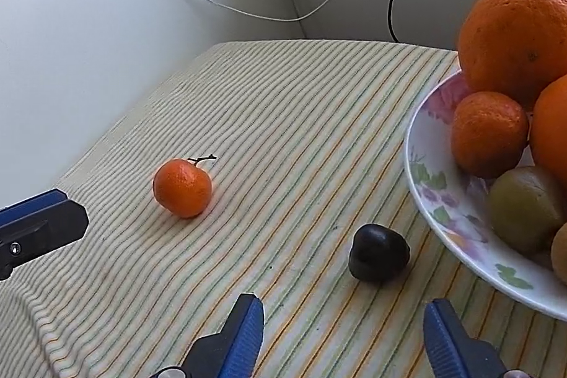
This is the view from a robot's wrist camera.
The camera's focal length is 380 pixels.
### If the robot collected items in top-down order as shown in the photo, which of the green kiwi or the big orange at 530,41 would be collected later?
the green kiwi

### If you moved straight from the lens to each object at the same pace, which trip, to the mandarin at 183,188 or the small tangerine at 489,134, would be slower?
the mandarin

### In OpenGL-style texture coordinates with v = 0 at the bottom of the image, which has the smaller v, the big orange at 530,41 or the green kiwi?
the green kiwi

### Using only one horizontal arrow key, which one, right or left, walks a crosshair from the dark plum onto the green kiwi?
right

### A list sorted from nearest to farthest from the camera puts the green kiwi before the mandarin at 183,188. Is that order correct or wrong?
correct

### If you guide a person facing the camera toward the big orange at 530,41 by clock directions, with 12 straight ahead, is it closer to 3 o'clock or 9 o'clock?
9 o'clock

